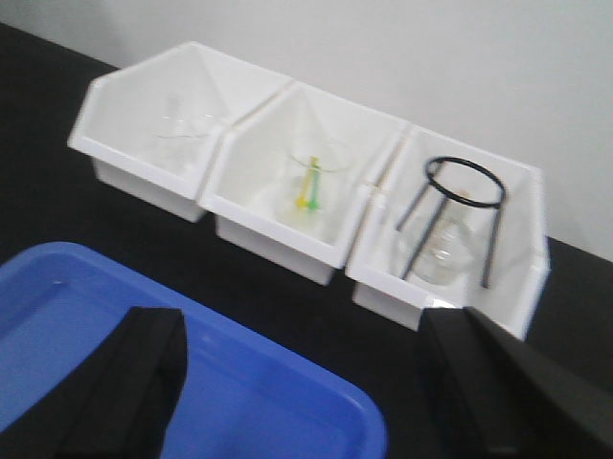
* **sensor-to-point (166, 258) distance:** 0.497 metres.
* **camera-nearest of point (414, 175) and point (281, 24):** Point (414, 175).
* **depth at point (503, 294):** 0.469 metres.
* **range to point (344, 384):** 0.373 metres.
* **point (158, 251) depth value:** 0.502 metres.
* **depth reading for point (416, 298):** 0.428 metres.
